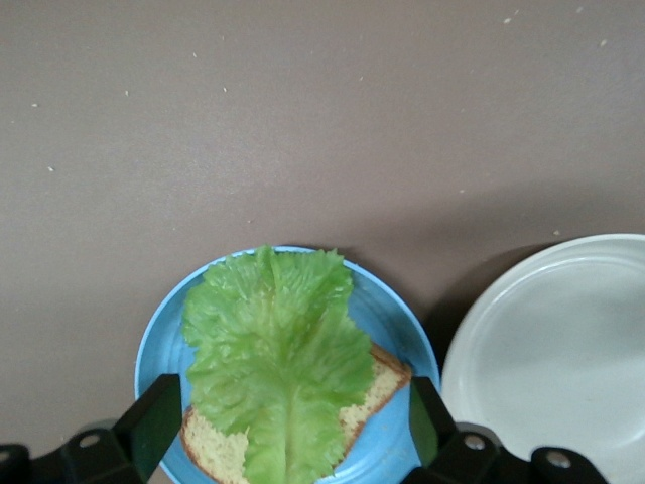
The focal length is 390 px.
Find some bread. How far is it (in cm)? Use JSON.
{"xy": [216, 453], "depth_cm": 26.2}
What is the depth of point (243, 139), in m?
0.256
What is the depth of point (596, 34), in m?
0.233
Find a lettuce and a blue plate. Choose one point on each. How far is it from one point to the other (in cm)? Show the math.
Lettuce: at (283, 358), depth ≈ 24.3 cm
Blue plate: at (381, 456), depth ≈ 27.2 cm
Offset in the image plane ≈ 10.2 cm
Depth offset = 27.2 - 24.3 = 2.9 cm
Straight-line distance = √(offset in the image plane² + depth offset²) = √(10.2² + 2.9²) = 10.6 cm
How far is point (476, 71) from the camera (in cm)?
24.0
